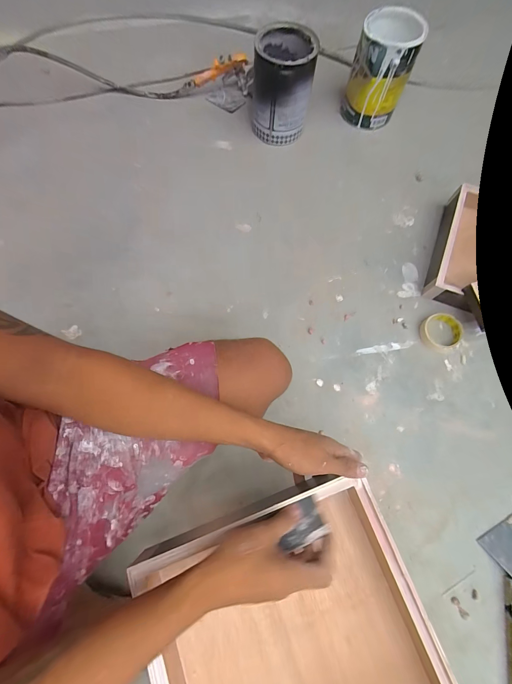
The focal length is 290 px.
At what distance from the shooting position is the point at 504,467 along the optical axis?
632 mm

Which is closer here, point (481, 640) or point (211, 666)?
point (211, 666)

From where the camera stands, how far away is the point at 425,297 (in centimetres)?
74.8

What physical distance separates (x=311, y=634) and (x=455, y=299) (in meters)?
0.73

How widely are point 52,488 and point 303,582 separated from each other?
0.30 m

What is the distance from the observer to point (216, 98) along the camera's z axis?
0.96 m

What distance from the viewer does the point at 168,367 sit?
0.41 m

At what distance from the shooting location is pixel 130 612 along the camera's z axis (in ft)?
0.86

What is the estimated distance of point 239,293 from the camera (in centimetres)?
73.8

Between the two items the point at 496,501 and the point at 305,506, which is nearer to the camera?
the point at 305,506

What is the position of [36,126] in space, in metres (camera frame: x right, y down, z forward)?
(-0.728, -0.708, 0.957)

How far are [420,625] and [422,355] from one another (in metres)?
0.52

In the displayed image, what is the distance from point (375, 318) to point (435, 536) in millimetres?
481

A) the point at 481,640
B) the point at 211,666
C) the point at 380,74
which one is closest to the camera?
the point at 211,666

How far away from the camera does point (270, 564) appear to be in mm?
295

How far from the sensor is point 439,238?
0.81 m

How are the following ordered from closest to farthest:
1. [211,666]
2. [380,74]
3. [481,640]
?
[211,666] → [481,640] → [380,74]

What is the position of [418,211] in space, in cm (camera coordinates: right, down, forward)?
(45.9, -36.6, 82.9)

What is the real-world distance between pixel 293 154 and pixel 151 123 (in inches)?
17.96

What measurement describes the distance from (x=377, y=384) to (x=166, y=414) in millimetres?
522

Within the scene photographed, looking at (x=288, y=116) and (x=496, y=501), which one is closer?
(x=496, y=501)

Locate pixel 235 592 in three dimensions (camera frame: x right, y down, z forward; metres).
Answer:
(-0.020, 0.248, 0.281)

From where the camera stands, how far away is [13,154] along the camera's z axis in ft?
3.20
